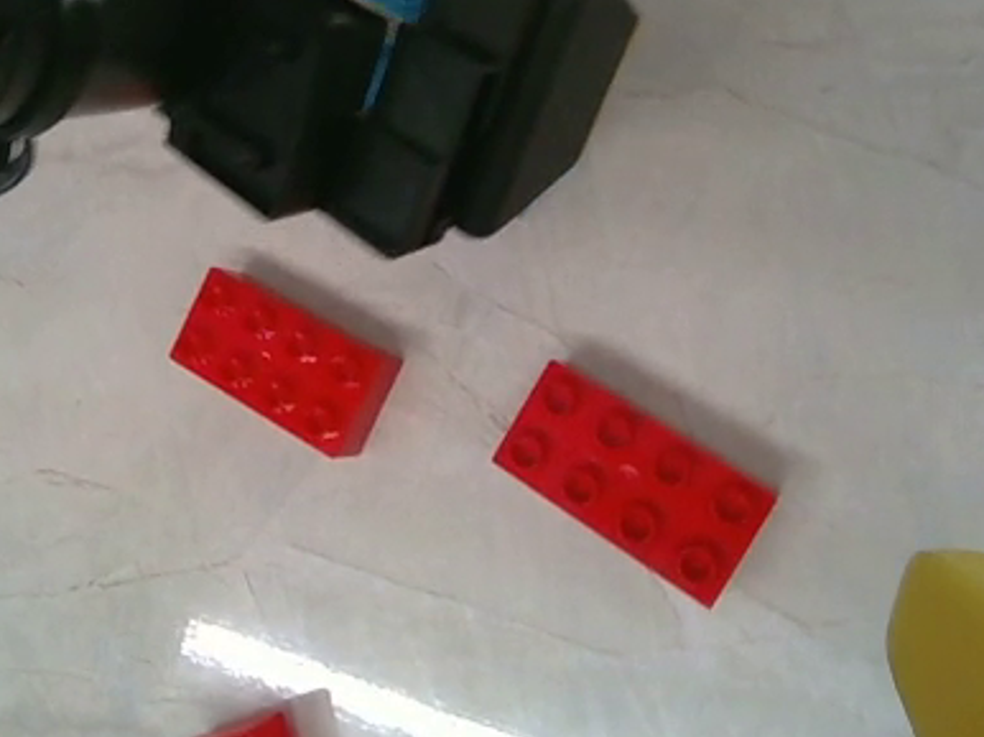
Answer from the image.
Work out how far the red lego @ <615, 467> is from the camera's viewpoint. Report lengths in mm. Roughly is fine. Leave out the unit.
249
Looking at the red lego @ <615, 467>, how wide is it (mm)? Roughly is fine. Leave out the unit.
32
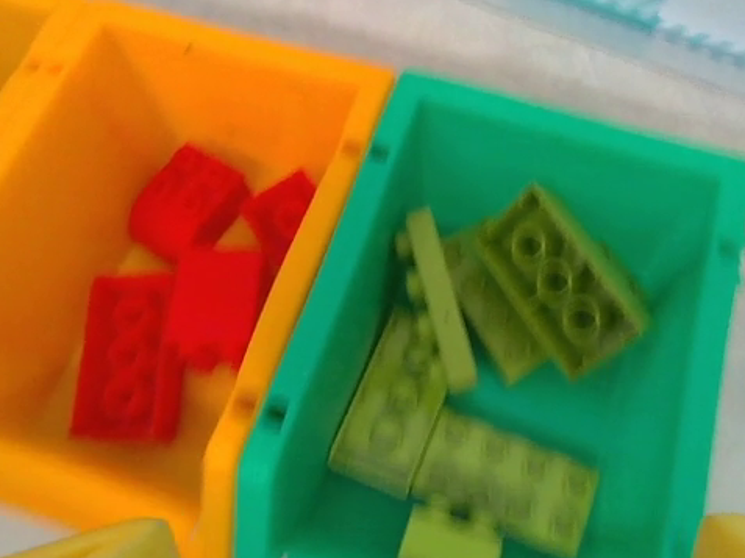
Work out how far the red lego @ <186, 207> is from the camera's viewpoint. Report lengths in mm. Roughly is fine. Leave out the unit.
255
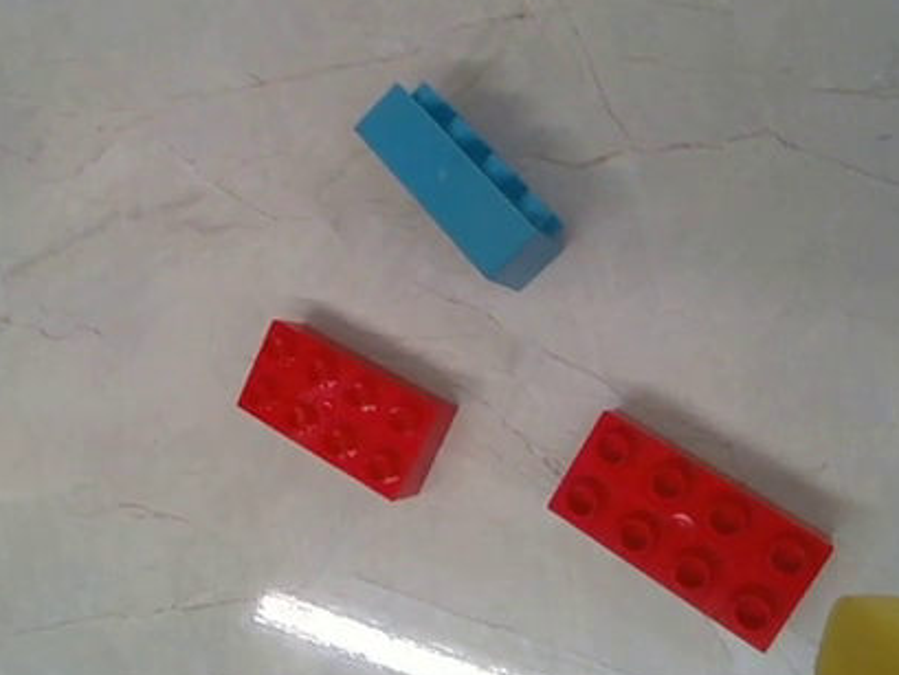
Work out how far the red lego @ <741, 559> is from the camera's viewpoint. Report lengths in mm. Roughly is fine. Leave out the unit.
213
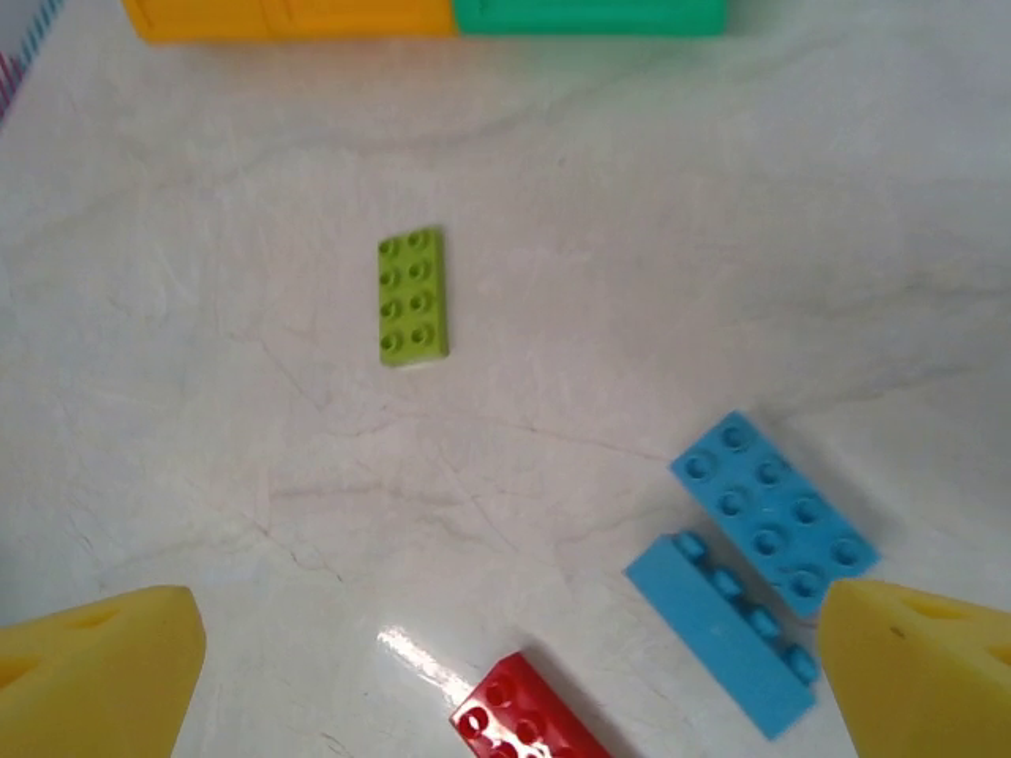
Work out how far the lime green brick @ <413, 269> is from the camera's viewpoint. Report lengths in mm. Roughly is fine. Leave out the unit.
293
